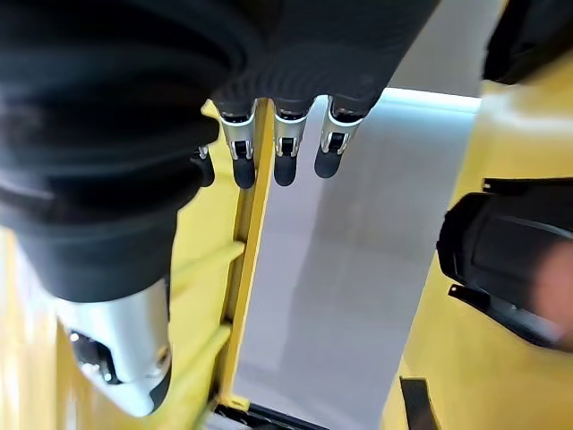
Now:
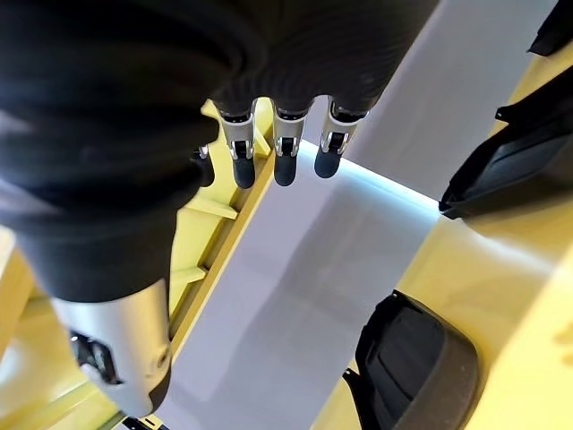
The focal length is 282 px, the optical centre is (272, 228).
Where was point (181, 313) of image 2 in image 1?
[232, 292]
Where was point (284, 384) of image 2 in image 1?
[349, 332]
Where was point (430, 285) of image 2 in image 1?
[510, 169]
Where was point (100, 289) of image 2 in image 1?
on the gripper
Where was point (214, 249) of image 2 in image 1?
[243, 220]
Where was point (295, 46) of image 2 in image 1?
on the gripper
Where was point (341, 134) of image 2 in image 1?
on the gripper
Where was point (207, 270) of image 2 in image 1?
[244, 242]
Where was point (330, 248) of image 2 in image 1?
[355, 184]
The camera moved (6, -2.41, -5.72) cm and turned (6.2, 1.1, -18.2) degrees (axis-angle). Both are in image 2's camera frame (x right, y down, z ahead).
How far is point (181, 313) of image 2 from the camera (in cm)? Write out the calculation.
Same point in image 1: (232, 292)
Lens distortion: small
With the camera's turn undone = (232, 292) rotated by (-6.2, -1.1, 18.2) degrees = (202, 307)
Disparity in x = 202 − 181 = 21 px
Pixels from centre = 202 − 272 = -70 px
Depth = (focal length × move right − pixels from centre × move ahead) / disparity = (282 × 6 − (-70) × (-5.72)) / 21 = (1692 − 400.4) / 21 = 1291.6 / 21 = 61.5 cm
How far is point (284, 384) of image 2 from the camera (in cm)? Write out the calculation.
Same point in image 1: (349, 332)
Lens distortion: small
With the camera's turn undone = (349, 332) rotated by (-6.2, -1.1, 18.2) degrees = (304, 387)
Disparity in x = 304 − 284 = 20 px
Pixels from centre = 304 − 272 = 32 px
Depth = (focal length × move right − pixels from centre × move ahead) / disparity = (282 × 6 − 32 × (-5.72)) / 20 = (1692 − (-183.04)) / 20 = 1875.04 / 20 = 93.8 cm
